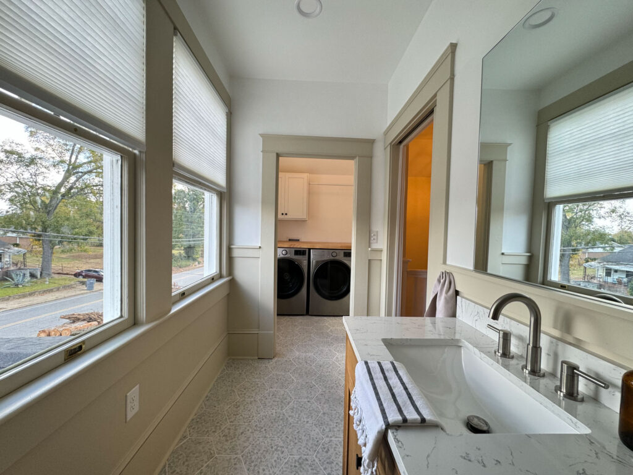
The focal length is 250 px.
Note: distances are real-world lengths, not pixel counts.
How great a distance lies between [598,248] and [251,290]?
90.4 inches

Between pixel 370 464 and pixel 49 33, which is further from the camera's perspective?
pixel 49 33

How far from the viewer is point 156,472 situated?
4.14 feet

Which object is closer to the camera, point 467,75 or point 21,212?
point 21,212

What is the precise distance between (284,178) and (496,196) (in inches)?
149

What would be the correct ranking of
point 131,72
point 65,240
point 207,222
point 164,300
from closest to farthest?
point 65,240
point 131,72
point 164,300
point 207,222

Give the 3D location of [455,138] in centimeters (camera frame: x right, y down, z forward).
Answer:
(72, -51, 130)

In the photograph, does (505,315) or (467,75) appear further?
(467,75)

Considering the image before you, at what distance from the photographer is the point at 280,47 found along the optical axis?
1.95m

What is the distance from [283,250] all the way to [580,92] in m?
3.27

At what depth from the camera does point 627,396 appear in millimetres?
475

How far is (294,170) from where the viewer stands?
4.39m

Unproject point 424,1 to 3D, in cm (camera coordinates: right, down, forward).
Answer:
(65, -142, 151)

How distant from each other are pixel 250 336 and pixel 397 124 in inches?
91.2

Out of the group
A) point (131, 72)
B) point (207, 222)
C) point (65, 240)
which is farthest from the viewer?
point (207, 222)

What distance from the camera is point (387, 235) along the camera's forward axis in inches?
91.0

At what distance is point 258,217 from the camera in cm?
242

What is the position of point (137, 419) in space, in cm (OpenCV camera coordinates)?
(-80, 81, 113)

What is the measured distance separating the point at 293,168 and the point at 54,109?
3659 mm

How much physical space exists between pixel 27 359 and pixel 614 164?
161 cm

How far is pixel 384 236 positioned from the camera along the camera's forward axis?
2371mm

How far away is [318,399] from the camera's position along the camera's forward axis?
6.10 ft

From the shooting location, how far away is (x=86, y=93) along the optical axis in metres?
0.83
